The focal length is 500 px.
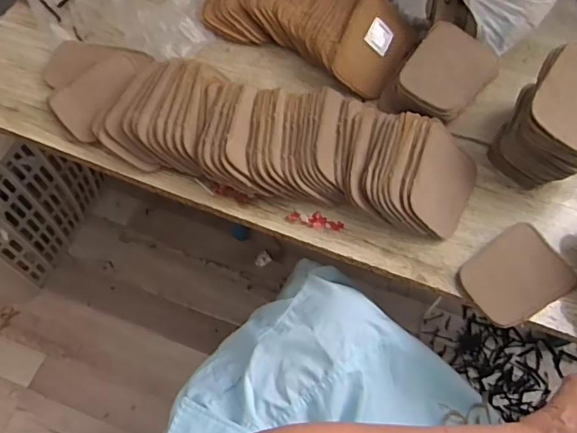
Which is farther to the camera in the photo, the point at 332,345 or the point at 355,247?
the point at 355,247

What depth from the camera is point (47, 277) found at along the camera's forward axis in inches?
43.99

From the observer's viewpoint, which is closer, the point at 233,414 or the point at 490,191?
the point at 233,414

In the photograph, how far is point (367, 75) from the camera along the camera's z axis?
67.9cm

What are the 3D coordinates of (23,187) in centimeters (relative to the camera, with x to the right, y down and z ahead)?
(-47.0, -4.8, 90.4)

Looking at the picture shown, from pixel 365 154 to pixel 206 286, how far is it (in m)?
0.655

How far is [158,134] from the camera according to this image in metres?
0.580

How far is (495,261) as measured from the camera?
56.1cm

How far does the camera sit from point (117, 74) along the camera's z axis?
0.663m

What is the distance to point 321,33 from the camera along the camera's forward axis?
669mm

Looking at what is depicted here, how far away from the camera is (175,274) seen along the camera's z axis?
1.144 metres

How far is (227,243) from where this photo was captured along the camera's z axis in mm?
1177

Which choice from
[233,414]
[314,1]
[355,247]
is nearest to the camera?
[233,414]

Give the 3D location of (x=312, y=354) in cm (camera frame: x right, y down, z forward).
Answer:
(2.6, 15.0, 52.2)

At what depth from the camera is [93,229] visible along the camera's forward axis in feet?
3.844

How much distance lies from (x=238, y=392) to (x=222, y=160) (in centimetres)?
25.3

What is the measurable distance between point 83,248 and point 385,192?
0.833 m

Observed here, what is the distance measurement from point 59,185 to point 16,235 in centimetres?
12.7

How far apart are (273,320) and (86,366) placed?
64.6cm

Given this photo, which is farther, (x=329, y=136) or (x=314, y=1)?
(x=314, y=1)

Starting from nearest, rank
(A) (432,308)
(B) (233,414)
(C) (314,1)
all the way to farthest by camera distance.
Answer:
(B) (233,414) → (C) (314,1) → (A) (432,308)

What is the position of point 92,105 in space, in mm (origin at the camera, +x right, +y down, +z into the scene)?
(-244, -135, 643)

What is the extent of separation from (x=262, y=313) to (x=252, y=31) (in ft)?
1.263
